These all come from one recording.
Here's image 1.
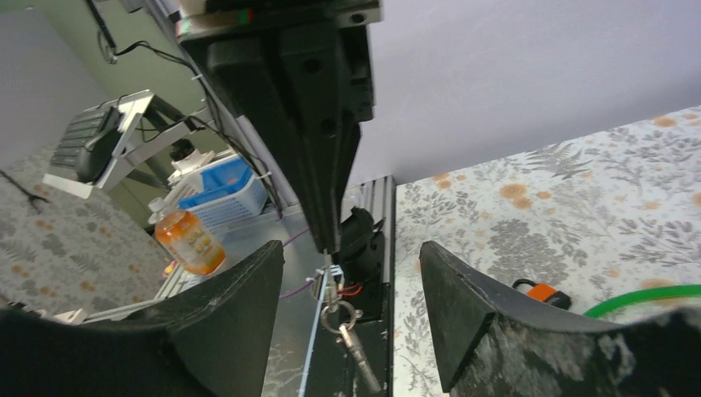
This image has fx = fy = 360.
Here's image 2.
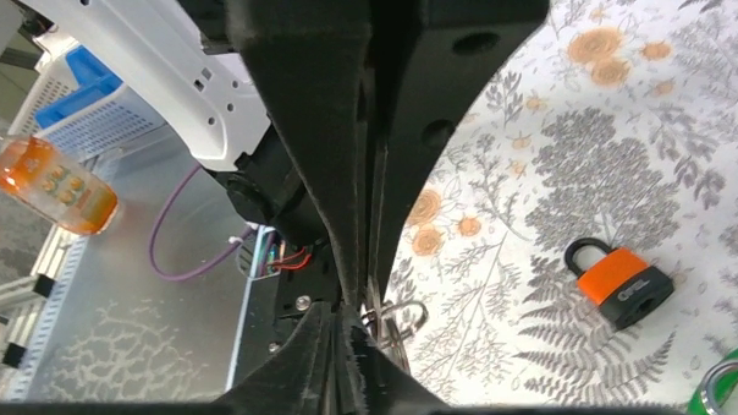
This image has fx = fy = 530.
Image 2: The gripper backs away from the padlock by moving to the left.
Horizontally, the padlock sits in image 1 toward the right.
